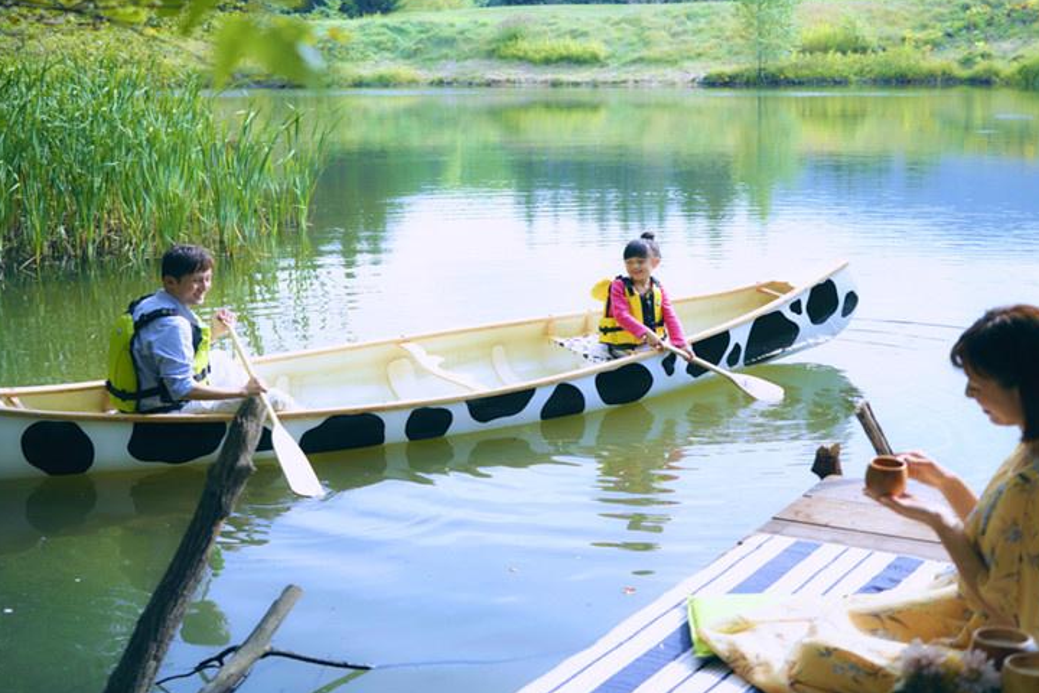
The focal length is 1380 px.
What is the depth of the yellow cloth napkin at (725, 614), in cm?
387.7
